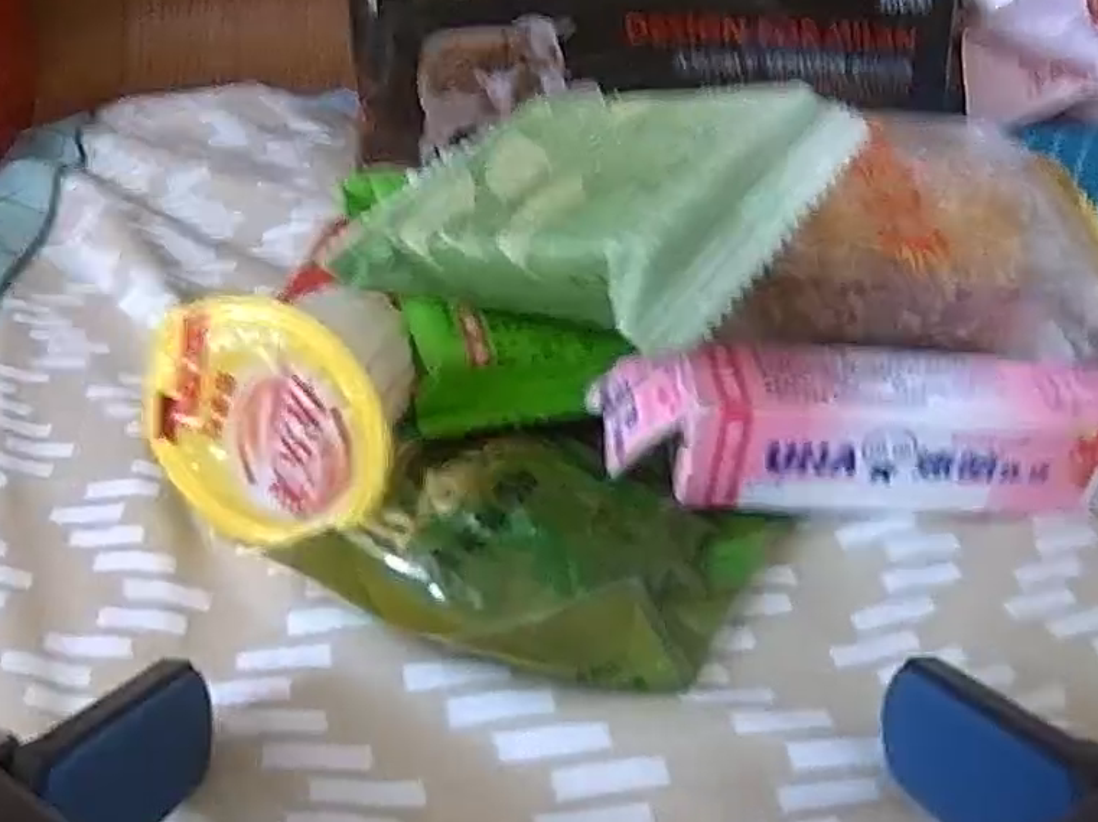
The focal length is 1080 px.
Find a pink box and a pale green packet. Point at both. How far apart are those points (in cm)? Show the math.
Pink box: at (778, 427), depth ≈ 17.9 cm
Pale green packet: at (634, 212), depth ≈ 16.2 cm
Gap across the image ≈ 4.2 cm
Depth gap = 17.9 − 16.2 = 1.7 cm
Straight-line distance = √(gap across the image² + depth gap²) = √(4.2² + 1.7²) = 4.5 cm
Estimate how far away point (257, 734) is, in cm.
14.8
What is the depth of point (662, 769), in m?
0.145
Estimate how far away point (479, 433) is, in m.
0.192
